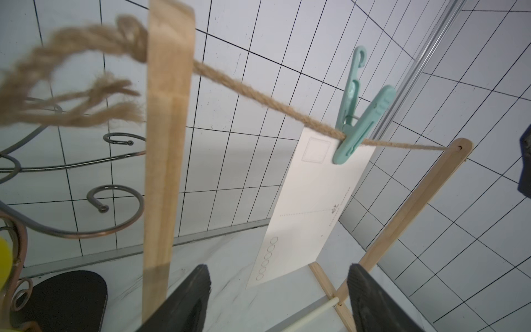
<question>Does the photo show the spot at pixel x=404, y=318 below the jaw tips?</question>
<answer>Yes.</answer>
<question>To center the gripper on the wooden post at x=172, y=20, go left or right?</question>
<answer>Looks like left.</answer>
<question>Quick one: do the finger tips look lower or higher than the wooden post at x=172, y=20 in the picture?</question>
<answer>The finger tips are lower in the picture.</answer>
